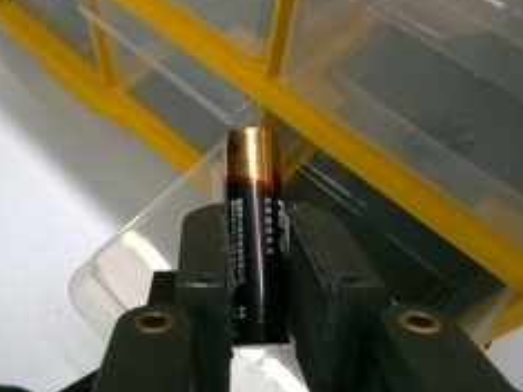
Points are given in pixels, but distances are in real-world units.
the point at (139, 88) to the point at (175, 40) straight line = 85 millimeters
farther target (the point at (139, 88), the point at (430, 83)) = the point at (139, 88)
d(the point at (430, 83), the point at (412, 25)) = 18 millimeters
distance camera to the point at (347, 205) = 280 millimeters
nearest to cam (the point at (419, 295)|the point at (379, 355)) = the point at (379, 355)
